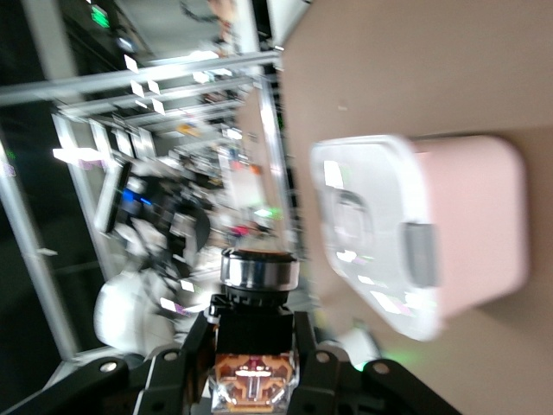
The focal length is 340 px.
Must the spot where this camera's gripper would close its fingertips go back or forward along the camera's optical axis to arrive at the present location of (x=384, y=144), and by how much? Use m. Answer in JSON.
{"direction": "forward", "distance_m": 0.183}

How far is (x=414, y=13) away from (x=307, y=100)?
25.26 inches

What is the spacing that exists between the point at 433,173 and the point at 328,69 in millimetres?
636

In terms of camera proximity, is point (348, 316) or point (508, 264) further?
point (348, 316)

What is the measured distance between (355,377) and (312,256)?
4.770 feet

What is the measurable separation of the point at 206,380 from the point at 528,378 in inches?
18.32

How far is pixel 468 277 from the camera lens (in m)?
0.348

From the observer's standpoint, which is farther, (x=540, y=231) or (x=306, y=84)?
(x=306, y=84)

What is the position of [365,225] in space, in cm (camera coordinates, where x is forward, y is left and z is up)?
(44.1, -11.4, -2.2)

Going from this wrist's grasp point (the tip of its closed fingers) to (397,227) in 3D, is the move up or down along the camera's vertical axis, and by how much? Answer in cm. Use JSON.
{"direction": "up", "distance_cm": 4.0}

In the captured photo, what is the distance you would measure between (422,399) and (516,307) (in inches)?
16.23

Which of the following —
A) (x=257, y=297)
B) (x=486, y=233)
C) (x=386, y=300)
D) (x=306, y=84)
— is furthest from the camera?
(x=306, y=84)

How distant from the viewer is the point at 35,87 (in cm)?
134.3

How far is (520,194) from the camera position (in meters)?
0.362

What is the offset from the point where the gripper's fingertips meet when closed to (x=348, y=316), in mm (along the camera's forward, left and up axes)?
(1002, -255, -314)

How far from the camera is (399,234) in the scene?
13.92 inches

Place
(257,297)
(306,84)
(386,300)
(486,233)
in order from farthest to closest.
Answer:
1. (306,84)
2. (386,300)
3. (486,233)
4. (257,297)

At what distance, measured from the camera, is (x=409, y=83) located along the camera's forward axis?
53.5cm

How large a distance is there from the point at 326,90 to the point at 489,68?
1.887ft

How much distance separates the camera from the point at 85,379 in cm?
10.3

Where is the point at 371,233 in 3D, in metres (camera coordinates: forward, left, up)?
(0.427, -0.118, -0.031)

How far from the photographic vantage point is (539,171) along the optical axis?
1.130 ft

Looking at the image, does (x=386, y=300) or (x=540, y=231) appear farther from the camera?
(x=386, y=300)

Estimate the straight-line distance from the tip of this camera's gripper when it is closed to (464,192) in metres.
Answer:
0.271

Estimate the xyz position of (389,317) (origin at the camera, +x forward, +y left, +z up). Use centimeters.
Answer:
(42.4, -14.1, -13.8)

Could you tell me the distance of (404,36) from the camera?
523 millimetres

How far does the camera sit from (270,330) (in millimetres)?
145
